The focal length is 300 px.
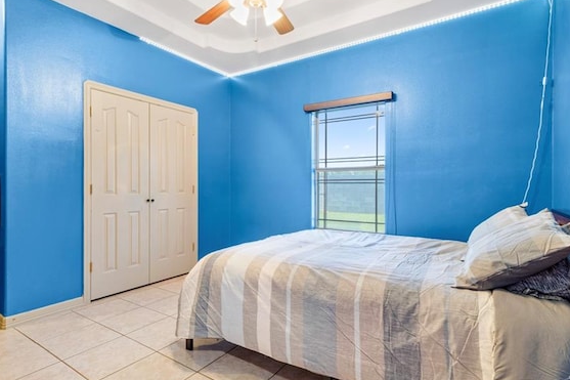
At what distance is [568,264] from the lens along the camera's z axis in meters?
1.23

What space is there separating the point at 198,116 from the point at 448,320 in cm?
356

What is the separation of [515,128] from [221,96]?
346 centimetres

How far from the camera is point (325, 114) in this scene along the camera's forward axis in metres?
3.74

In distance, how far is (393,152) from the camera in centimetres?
328

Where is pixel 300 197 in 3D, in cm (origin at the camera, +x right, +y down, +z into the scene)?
(19, 9, 387)

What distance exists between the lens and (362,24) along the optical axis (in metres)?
3.05

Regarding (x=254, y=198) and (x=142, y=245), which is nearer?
(x=142, y=245)

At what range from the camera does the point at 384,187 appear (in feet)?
11.1

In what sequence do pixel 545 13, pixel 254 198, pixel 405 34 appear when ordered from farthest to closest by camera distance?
pixel 254 198, pixel 405 34, pixel 545 13

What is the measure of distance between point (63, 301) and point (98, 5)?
272 cm

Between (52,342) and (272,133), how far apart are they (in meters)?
3.05

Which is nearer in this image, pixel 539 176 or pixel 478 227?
pixel 478 227

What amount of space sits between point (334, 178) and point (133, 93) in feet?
8.12

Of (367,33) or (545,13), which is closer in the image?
(545,13)

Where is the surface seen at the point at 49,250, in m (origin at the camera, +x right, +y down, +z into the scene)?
(-2.09, 0.53, 2.64)

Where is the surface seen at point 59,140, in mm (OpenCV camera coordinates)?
(-2045, -449, 2678)

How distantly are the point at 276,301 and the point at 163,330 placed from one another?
121 centimetres

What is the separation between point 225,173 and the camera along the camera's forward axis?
4410 millimetres

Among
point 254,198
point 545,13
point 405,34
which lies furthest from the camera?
point 254,198

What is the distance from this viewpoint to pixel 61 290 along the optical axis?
272cm

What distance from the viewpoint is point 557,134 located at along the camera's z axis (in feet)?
8.18

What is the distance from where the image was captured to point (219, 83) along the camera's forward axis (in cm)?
427
